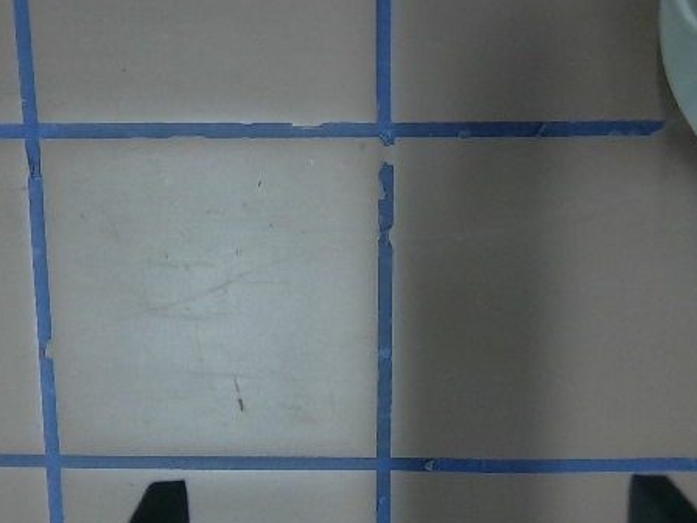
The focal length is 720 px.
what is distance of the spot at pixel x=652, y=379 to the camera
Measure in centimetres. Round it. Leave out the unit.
51

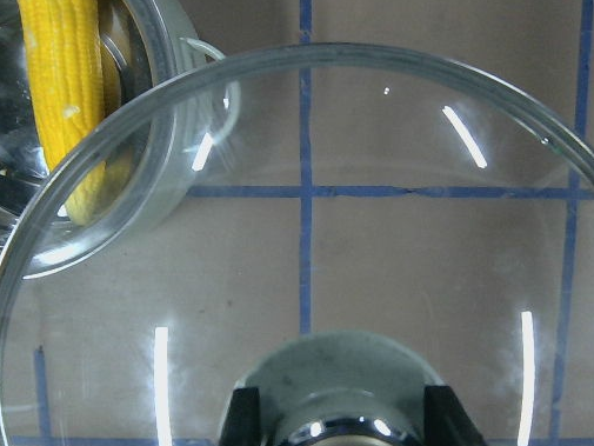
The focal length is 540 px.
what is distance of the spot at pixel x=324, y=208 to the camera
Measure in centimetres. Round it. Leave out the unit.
48

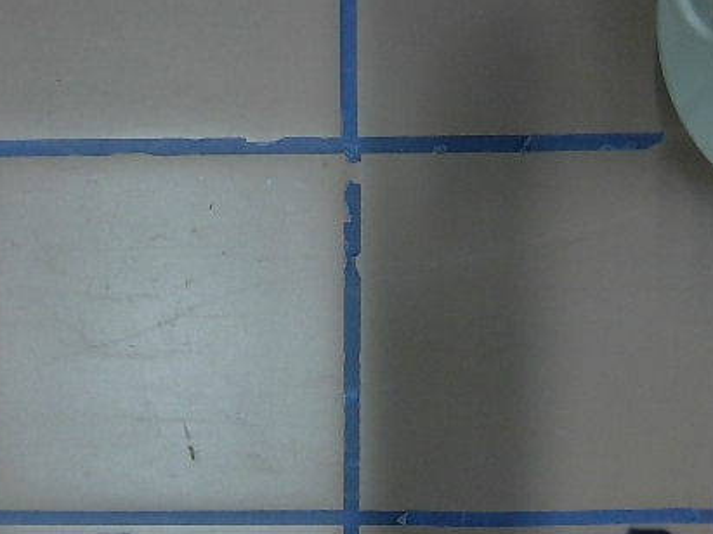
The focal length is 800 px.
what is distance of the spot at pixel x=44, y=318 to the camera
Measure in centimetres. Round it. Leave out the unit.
49

